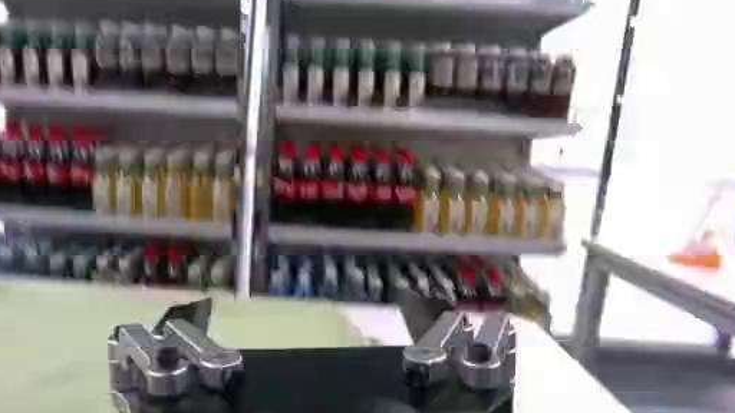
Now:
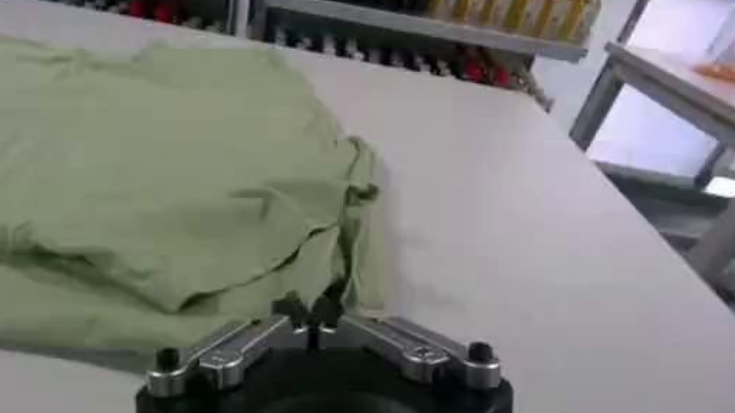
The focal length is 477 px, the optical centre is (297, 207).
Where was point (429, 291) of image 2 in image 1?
out of view
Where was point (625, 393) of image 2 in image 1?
out of view
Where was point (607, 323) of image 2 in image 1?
out of view
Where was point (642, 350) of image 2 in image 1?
out of view
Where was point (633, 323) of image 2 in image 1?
out of view
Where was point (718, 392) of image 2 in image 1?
out of view
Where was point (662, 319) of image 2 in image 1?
out of view
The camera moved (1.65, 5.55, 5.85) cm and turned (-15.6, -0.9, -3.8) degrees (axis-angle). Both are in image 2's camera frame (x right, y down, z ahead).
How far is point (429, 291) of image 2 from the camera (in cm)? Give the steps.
Same point in image 1: out of view, so can't triangulate
Depth ≈ 29.0 cm
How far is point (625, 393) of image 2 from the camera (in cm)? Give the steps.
Same point in image 1: out of view, so can't triangulate
Depth ≈ 25.0 cm
